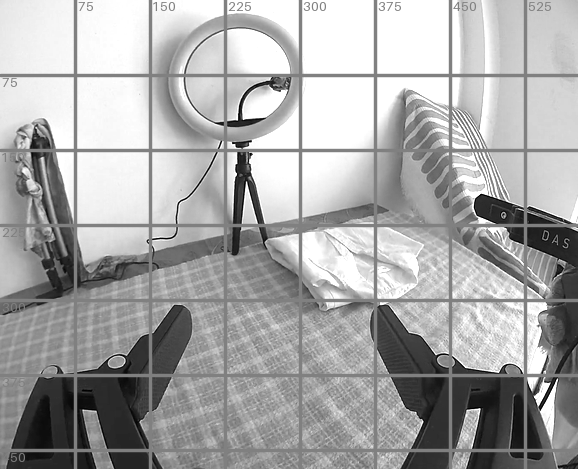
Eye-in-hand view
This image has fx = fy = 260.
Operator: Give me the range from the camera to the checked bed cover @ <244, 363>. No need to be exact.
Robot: 287 mm
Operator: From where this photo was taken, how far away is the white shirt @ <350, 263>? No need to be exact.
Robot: 438 mm
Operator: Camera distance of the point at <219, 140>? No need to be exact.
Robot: 440 mm
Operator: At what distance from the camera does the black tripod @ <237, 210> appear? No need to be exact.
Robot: 493 mm
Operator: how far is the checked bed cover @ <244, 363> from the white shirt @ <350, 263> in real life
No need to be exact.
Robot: 245 mm
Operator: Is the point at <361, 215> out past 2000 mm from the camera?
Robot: no
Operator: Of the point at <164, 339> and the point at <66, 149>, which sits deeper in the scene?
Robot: the point at <66, 149>
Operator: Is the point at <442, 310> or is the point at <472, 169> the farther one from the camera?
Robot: the point at <472, 169>
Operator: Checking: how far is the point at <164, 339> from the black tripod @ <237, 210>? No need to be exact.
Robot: 425 mm
